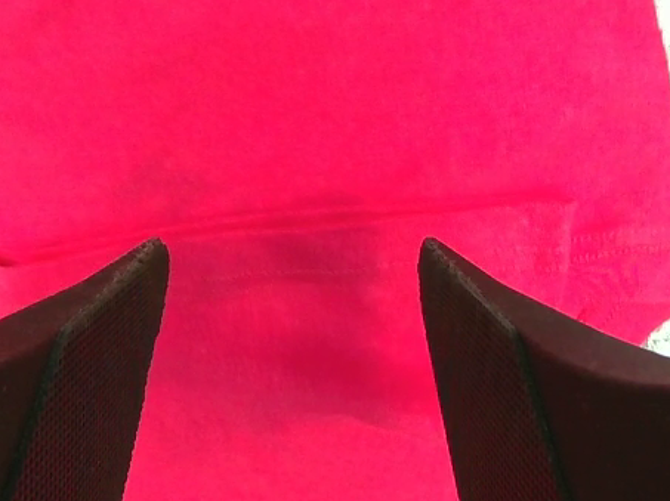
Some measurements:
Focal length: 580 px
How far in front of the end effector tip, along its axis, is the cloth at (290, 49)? roughly 0.066 metres
